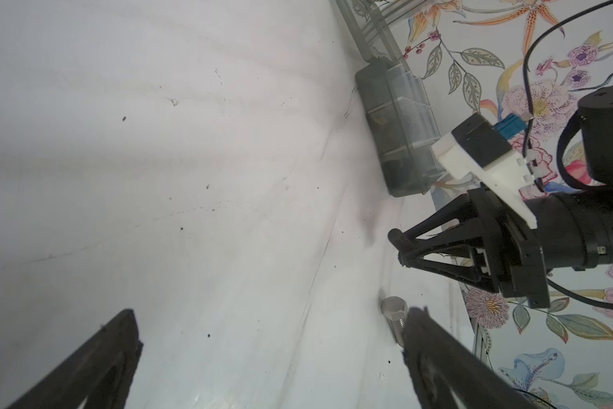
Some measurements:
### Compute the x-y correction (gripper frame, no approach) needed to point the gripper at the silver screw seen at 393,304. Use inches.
5.2 to the right / 6.4 down

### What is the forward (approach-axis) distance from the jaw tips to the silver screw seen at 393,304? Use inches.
5.4

